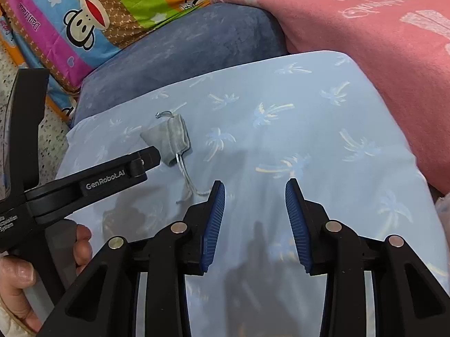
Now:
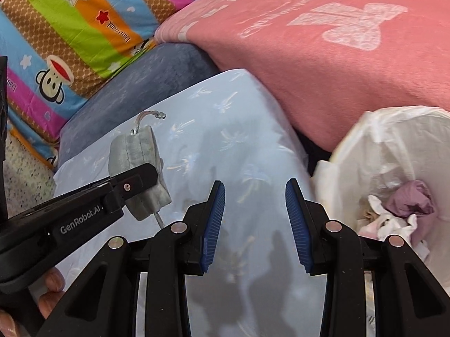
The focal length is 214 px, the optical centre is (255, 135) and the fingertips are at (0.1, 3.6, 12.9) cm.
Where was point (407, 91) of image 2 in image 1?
out of view
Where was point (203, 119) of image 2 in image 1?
[305, 107]
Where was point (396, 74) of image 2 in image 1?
out of view
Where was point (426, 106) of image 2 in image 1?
out of view
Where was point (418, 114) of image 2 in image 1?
out of view
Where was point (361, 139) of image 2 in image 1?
out of view
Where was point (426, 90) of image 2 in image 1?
out of view
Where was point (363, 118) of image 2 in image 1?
out of view
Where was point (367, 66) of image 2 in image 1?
out of view
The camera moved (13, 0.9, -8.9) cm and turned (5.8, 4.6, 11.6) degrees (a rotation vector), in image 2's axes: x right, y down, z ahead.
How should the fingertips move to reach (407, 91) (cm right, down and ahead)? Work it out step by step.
Match in image 1: out of view, so can't triangulate
Depth by eye ≈ 23.5 cm
Right of the camera ≈ 20.9 cm
Down from the camera ≈ -6.1 cm
Offset = (right, down, depth) − fingertips = (20.9, -6.1, 23.5) − (0.1, 3.6, 12.9) = (20.8, -9.7, 10.6) cm
Is that point where the fingertips would close? no
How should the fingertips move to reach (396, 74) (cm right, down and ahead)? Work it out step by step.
Match in image 1: out of view, so can't triangulate
Depth by eye ≈ 24.3 cm
Right of the camera ≈ 19.9 cm
Down from the camera ≈ -8.7 cm
Offset = (right, down, depth) − fingertips = (19.9, -8.7, 24.3) − (0.1, 3.6, 12.9) = (19.8, -12.3, 11.4) cm
Is that point where the fingertips would close? no
